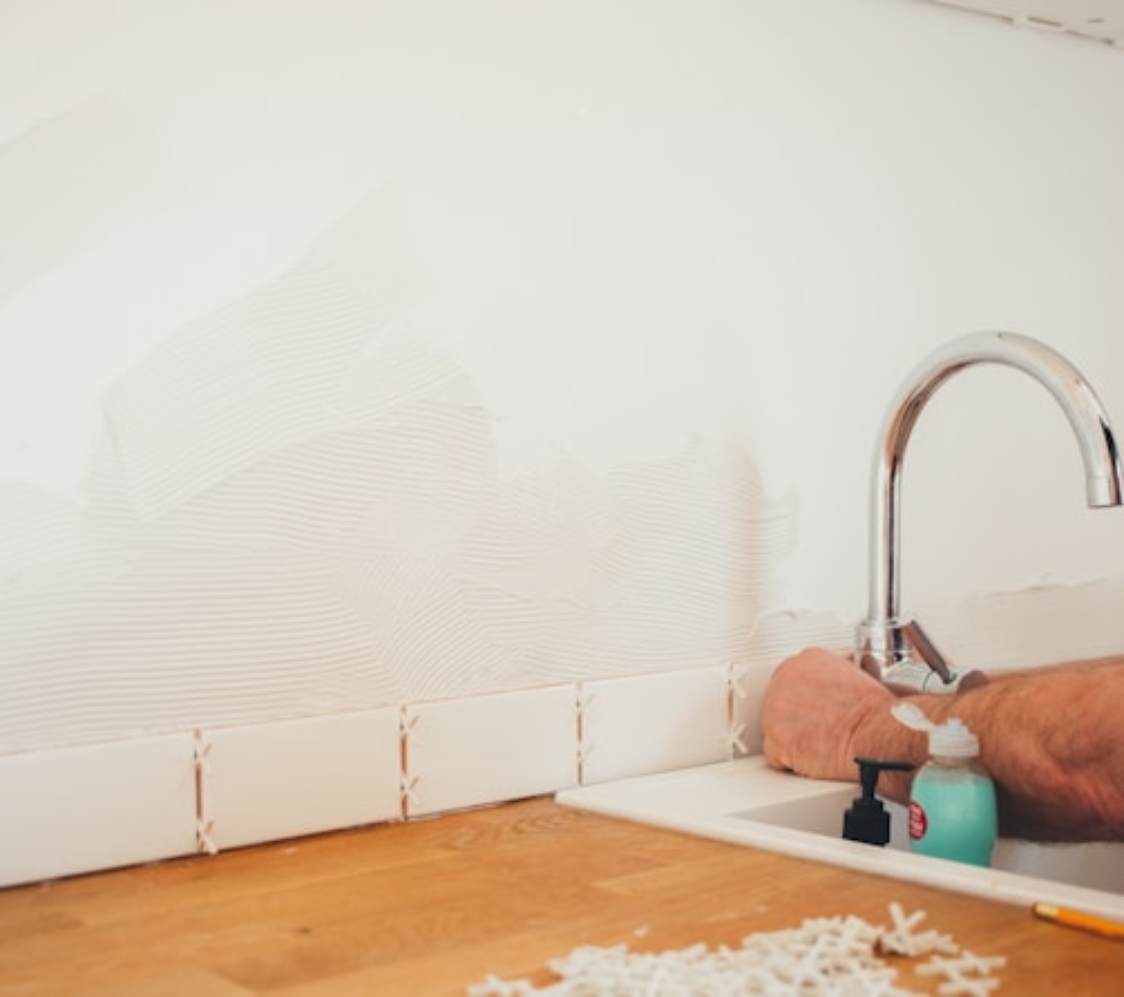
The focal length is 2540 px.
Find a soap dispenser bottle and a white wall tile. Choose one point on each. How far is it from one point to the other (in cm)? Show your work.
Soap dispenser bottle: pixel (950, 794), depth ≈ 202.4 cm
White wall tile: pixel (300, 776), depth ≈ 202.1 cm
Difference across the image ≈ 51.9 cm
Depth difference = 202.4 − 202.1 = 0.3 cm
Straight-line distance = √(difference across the image² + depth difference²) = √(51.9² + 0.3²) = 51.9 cm
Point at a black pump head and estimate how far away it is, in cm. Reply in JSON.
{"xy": [870, 805], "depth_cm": 208.3}
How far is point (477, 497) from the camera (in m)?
2.149
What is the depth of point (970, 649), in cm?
259.9
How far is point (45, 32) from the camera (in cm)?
189.7
